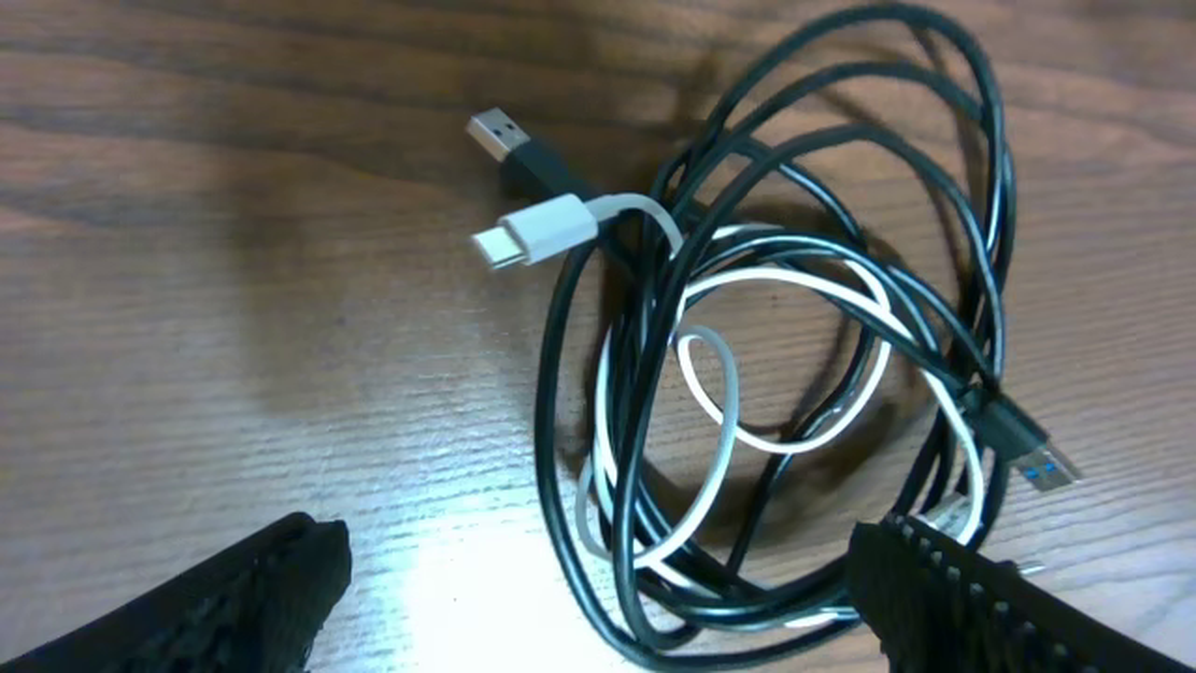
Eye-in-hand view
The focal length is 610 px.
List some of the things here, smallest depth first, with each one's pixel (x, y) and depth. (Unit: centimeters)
white usb cable: [533, 234], 10.9 cm
black usb cable: [726, 619], 15.8 cm

